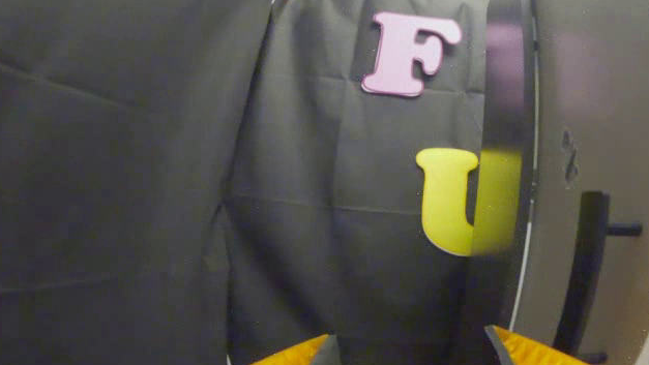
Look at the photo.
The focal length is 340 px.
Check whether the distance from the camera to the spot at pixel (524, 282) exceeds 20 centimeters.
Yes
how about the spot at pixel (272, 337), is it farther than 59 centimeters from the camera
Yes
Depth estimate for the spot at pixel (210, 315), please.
82.4 centimeters from the camera.
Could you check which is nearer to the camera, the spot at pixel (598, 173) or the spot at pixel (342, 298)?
The spot at pixel (598, 173) is nearer the lens.
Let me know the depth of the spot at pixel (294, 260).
Close to 91.1 centimeters.
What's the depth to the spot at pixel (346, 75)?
The camera is 97.9 centimeters from the spot at pixel (346, 75).
